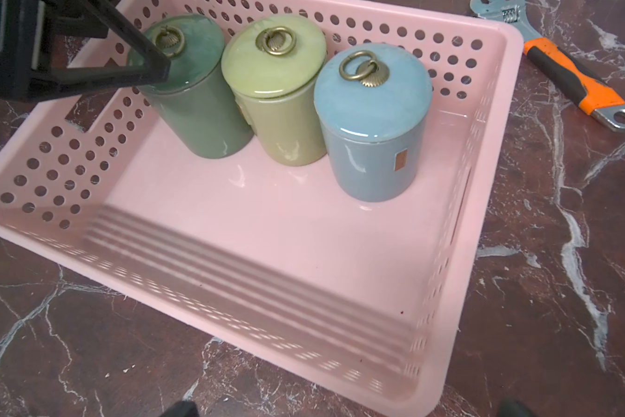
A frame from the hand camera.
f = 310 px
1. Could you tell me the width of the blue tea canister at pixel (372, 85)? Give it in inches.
2.9 in.
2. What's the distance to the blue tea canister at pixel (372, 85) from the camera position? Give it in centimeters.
20.2 cm.
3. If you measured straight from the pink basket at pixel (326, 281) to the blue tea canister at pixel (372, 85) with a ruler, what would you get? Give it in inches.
5.6 in.
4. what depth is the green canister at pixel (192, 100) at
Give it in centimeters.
24.7 cm.
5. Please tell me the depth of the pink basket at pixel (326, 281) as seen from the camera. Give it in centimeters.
25.9 cm.
